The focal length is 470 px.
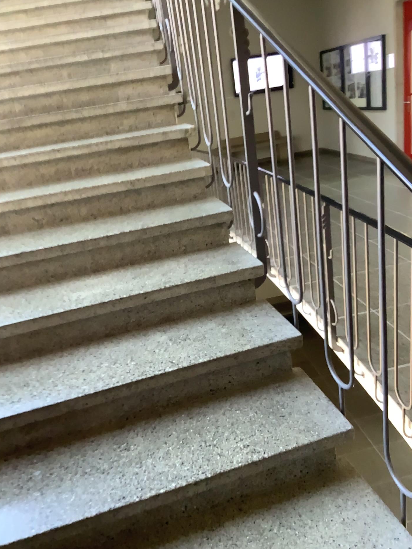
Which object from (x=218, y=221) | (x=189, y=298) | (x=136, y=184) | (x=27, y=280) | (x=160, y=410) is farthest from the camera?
(x=136, y=184)

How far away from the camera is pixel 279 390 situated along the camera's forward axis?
1.57 m

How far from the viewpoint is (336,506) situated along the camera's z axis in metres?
1.30

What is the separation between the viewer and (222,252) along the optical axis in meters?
2.02

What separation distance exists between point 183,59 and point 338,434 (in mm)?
1996

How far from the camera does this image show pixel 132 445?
1412 millimetres

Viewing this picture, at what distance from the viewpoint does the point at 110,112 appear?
8.69 feet

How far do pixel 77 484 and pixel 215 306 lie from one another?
0.79 m

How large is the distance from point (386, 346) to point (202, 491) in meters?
0.64

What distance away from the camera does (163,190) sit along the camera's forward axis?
222cm

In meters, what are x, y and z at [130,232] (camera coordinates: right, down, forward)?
(-0.31, -0.17, 1.95)

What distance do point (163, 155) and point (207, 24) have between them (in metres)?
0.71

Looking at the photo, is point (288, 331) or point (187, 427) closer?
point (187, 427)

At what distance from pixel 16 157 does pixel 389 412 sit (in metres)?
2.04

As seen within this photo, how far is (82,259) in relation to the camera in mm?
1931

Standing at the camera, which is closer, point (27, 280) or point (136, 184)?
point (27, 280)

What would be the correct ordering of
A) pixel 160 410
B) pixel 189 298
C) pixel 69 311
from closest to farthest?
pixel 160 410 → pixel 69 311 → pixel 189 298

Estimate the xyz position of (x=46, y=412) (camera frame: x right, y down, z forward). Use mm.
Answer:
(-480, 416, 1426)

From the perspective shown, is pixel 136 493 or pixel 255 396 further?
pixel 255 396

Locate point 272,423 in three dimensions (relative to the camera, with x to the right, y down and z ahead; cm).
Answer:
(20, 44, 141)

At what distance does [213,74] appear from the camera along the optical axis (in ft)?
6.38

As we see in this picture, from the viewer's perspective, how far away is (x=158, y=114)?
266 cm

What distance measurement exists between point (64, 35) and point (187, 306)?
255 centimetres
